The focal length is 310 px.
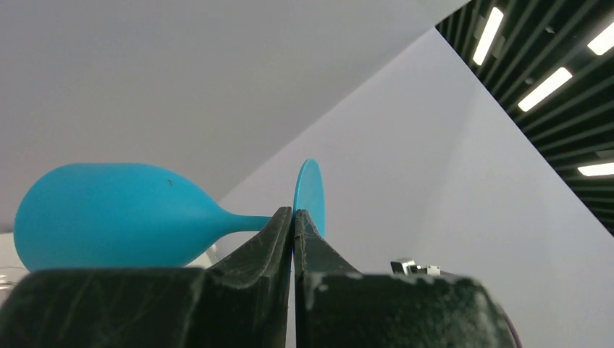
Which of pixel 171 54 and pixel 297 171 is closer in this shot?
pixel 171 54

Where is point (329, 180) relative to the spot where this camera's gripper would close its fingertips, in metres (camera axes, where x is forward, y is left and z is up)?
(0.801, -0.077, 0.010)

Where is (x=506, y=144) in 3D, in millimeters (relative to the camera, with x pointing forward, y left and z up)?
(800, -519, 86)

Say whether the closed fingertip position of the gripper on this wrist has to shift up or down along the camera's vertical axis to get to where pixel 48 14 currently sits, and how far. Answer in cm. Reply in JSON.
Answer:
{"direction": "up", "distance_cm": 19.1}

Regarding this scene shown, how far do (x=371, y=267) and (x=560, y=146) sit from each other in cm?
307.9

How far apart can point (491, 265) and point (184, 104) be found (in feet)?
2.726

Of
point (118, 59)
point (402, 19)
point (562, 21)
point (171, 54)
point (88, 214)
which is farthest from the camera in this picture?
point (562, 21)

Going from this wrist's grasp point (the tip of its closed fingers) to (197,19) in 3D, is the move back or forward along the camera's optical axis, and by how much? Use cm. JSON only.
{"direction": "forward", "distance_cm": 28.6}

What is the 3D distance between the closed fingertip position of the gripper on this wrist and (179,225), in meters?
0.055

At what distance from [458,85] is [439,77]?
0.181ft

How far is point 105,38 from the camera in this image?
386 mm

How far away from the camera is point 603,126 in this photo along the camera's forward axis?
2.352 m

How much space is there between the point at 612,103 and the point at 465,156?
221.2 cm

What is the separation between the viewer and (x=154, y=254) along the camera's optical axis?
145 mm

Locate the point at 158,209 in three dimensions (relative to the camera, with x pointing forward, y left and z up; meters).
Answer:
(0.147, 0.069, -0.015)

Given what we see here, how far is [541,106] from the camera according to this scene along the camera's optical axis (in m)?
2.826

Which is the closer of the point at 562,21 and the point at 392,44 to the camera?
the point at 392,44

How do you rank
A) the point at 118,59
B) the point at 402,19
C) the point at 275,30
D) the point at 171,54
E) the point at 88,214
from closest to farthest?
the point at 88,214 < the point at 118,59 < the point at 171,54 < the point at 275,30 < the point at 402,19

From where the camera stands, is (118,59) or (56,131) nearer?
(118,59)

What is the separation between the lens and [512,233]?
0.797 meters

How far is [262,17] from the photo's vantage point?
19.53 inches

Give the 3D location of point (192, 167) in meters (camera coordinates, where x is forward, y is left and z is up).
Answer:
(0.783, 0.283, 0.025)

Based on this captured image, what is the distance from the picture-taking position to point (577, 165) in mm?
2914

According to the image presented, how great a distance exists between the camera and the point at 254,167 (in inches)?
39.43

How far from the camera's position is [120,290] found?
0.106 feet

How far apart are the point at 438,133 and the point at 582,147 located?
9.053ft

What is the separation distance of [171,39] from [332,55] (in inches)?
14.62
